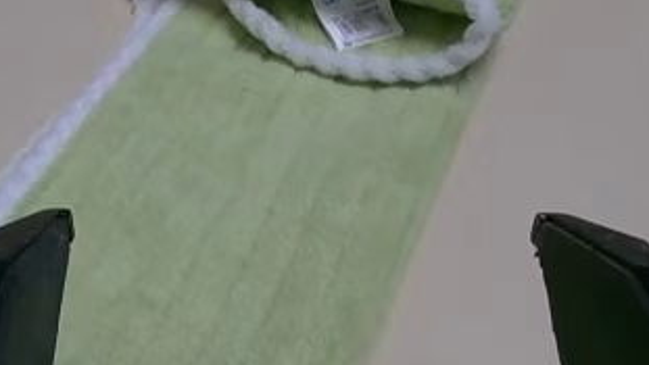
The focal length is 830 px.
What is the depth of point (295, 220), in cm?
22.0
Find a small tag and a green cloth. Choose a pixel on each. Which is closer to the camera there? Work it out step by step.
Small tag: pixel (353, 11), depth ≈ 26.4 cm
Green cloth: pixel (247, 190), depth ≈ 22.7 cm
Compare the depths: 22.7 < 26.4
Closer to the camera: green cloth
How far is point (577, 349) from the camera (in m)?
0.105
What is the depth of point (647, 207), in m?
0.220
